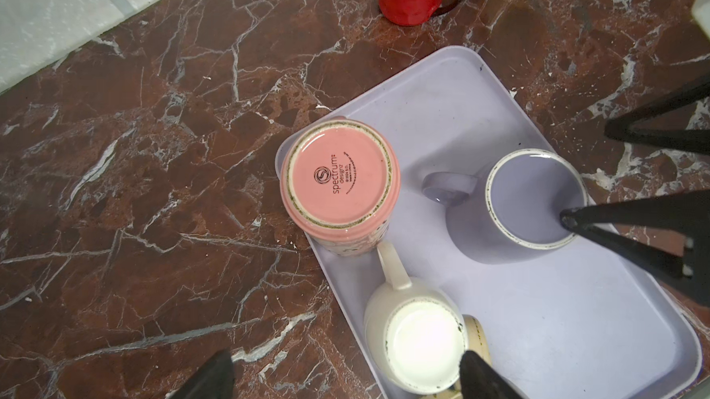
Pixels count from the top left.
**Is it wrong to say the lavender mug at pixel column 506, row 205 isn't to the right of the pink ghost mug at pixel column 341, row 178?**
yes

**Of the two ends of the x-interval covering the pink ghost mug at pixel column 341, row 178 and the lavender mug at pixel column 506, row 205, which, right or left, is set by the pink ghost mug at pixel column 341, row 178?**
left

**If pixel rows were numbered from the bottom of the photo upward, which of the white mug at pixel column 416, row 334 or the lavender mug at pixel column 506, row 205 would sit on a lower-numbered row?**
the white mug

